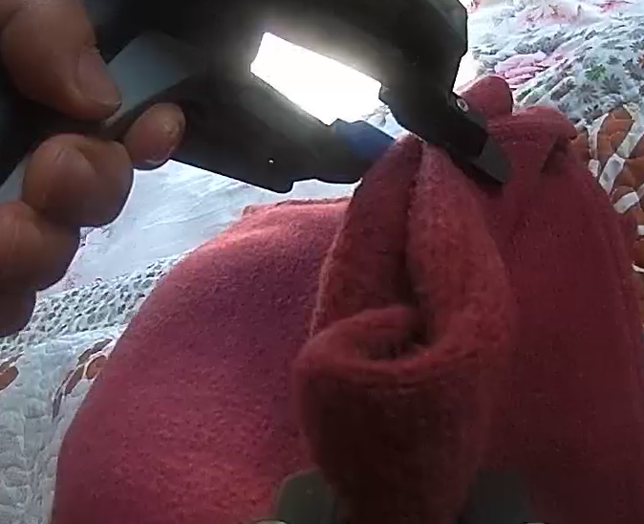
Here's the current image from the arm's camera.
front-most of the surface at (42, 54), the surface at (578, 175) ... the surface at (42, 54)
the surface at (610, 59) observed depth ... 12 in
the surface at (74, 28) vs the surface at (508, 62) closest ... the surface at (74, 28)
the surface at (641, 428) distance from lens ... 7 in
range to the surface at (149, 384) ... 9 in
